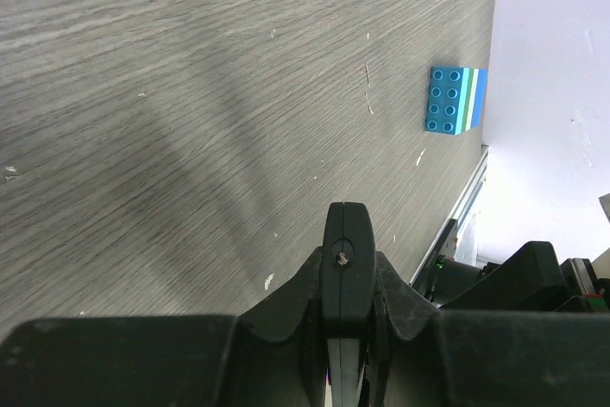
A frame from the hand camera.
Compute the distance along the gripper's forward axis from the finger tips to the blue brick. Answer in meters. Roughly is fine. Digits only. 0.23
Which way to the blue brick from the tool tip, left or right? right
